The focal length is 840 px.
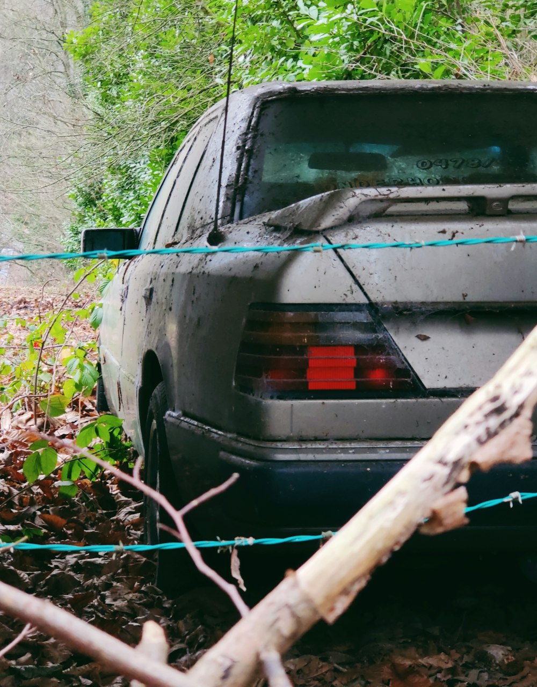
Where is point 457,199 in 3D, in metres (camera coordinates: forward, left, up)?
(2.41, -0.54, 0.41)

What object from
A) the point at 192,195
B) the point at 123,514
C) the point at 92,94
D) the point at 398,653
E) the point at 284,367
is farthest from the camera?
the point at 92,94

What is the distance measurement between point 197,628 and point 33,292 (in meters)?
20.6

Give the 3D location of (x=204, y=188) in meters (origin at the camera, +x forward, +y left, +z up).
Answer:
(3.25, 0.25, 0.60)

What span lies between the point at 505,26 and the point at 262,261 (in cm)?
561

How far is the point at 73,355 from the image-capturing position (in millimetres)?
6414

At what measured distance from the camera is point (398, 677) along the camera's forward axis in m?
2.69

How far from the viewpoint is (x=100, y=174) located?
12.2 m

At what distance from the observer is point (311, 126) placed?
3.11 metres

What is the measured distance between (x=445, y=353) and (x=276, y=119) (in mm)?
1259

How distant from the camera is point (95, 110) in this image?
527 inches

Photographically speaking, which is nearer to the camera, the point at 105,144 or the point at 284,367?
the point at 284,367

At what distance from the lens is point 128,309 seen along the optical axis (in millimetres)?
4117

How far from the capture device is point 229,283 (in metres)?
2.50

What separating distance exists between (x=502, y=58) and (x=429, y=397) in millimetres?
5263

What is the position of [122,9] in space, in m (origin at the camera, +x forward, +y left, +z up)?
(12.28, 2.13, 4.88)

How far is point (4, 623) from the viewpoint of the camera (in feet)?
10.3

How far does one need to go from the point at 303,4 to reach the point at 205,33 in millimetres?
3853

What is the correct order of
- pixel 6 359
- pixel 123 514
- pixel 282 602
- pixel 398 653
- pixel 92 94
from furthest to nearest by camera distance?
pixel 92 94 → pixel 6 359 → pixel 123 514 → pixel 398 653 → pixel 282 602

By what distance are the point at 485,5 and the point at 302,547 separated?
6108 millimetres

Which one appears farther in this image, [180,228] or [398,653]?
[180,228]

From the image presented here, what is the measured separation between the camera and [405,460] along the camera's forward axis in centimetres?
228
